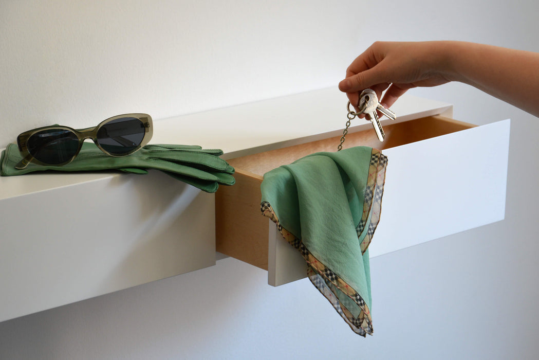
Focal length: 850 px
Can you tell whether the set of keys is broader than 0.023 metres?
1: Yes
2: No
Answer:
1: Yes
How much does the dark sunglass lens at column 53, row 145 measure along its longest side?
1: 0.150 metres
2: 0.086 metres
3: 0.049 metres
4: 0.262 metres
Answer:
3: 0.049 metres
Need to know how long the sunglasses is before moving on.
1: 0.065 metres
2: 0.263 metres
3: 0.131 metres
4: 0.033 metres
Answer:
3: 0.131 metres
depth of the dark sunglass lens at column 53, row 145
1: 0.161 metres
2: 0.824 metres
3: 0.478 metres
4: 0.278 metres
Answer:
2: 0.824 metres
